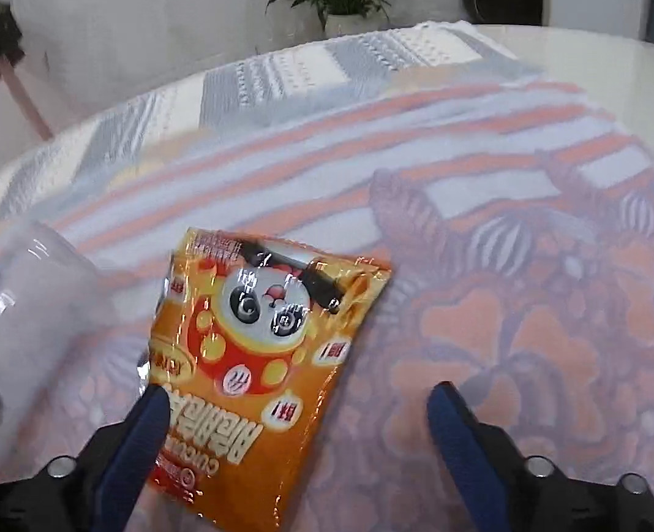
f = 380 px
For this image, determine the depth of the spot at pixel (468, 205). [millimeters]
Roughly 163 mm from the viewpoint.
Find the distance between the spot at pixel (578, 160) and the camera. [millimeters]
I'd estimate 175 mm.
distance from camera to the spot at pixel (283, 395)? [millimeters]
It's roughly 120 mm from the lens.
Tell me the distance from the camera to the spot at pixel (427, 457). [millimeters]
That's 105 mm.
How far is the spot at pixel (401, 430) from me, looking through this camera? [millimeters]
I'd say 112 mm.
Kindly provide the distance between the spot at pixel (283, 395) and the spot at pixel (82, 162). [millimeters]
Around 287 mm, point to point.
